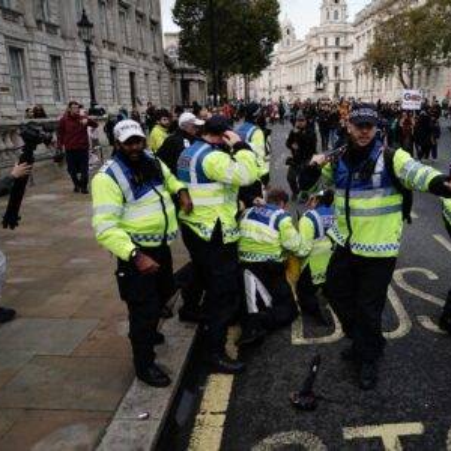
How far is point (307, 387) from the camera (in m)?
3.420
